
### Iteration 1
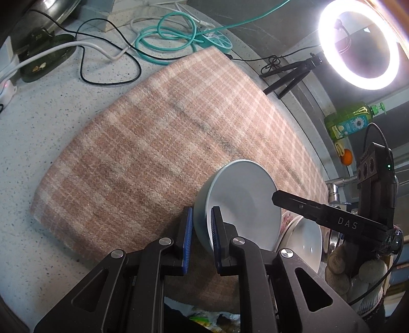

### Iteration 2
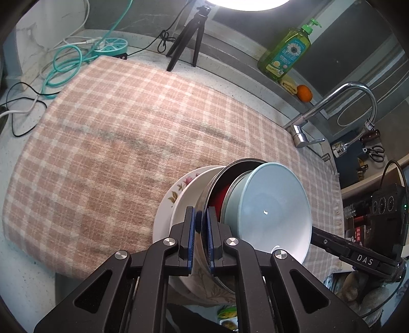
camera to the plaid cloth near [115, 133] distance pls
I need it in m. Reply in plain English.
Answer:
The depth is 0.213 metres.
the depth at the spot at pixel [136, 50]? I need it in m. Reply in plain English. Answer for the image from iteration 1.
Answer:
Maybe 0.212 metres.
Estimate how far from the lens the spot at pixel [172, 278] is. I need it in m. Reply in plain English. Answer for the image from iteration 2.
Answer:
Roughly 0.148 metres.
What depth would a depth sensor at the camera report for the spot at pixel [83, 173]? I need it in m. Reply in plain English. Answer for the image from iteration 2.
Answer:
Somewhere near 0.174 metres.
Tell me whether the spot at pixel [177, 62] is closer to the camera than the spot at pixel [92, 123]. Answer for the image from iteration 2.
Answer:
No
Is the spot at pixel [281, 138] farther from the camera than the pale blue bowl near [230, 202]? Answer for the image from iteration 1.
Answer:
Yes
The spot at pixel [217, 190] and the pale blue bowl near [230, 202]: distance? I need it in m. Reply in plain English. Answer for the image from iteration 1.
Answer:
0.024 metres or so.
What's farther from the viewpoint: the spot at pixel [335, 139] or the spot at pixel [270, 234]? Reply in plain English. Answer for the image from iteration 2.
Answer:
It's the spot at pixel [335, 139].
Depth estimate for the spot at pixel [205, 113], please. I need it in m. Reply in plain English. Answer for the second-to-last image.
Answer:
Approximately 0.219 metres.
